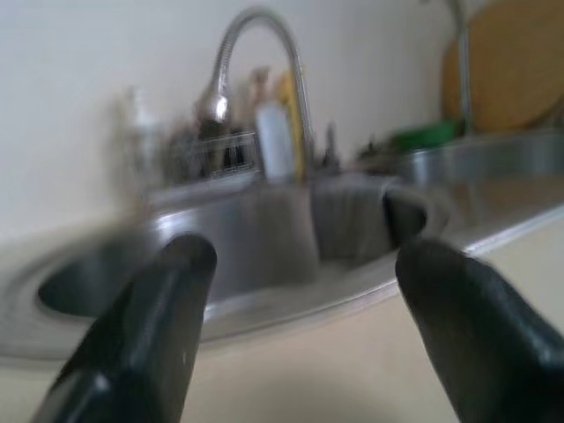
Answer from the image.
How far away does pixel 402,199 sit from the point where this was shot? Around 0.423 m.
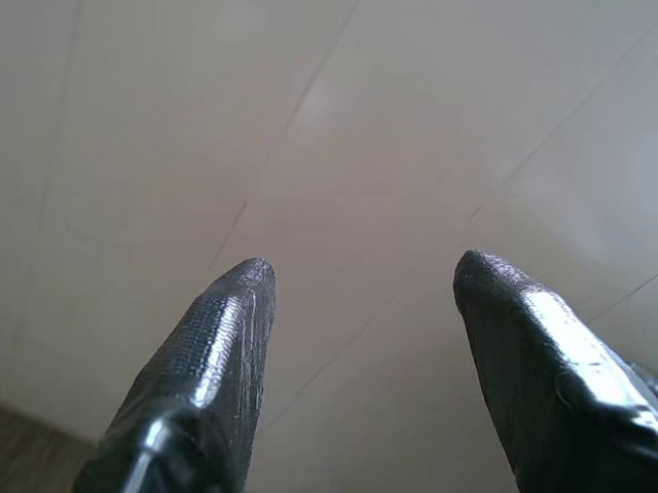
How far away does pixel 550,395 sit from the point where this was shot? Around 0.060 m.
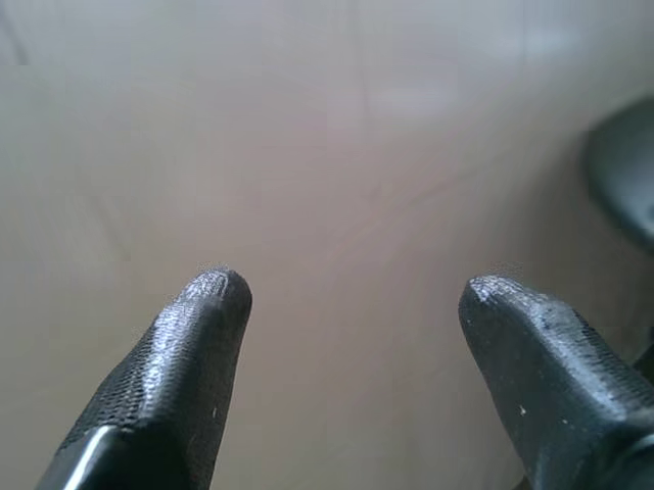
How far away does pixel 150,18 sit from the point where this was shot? Around 0.219 m.
